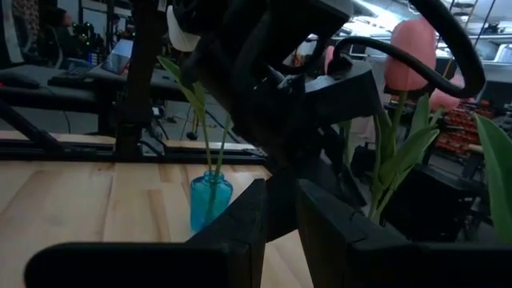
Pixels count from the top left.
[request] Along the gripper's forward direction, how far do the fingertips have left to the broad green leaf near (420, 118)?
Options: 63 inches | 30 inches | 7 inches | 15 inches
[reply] 7 inches
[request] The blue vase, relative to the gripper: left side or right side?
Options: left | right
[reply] left
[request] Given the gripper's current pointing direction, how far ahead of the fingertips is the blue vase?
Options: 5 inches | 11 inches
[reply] 11 inches
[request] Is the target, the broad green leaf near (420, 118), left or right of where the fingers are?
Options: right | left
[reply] right
